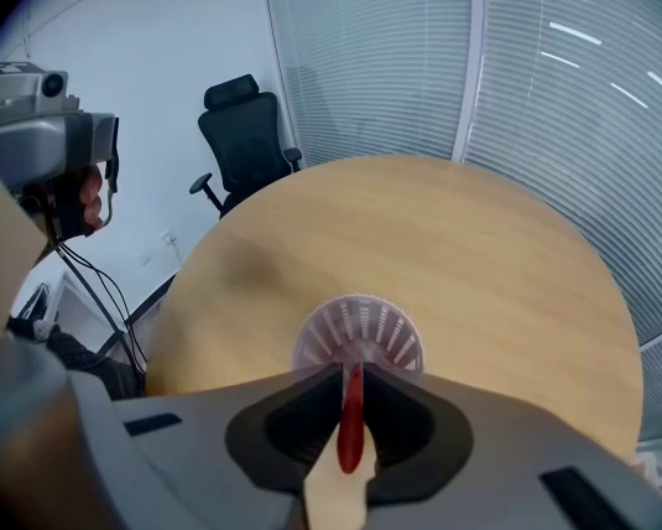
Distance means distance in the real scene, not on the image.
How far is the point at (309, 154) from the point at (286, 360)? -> Roughly 1303 mm
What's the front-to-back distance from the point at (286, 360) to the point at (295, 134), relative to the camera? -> Roughly 950 mm
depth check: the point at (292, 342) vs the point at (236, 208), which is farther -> The point at (236, 208)
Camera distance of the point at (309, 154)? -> Roughly 1171 mm
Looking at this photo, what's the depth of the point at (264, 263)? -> Roughly 307 mm
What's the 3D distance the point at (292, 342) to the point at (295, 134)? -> Roughly 1386 mm
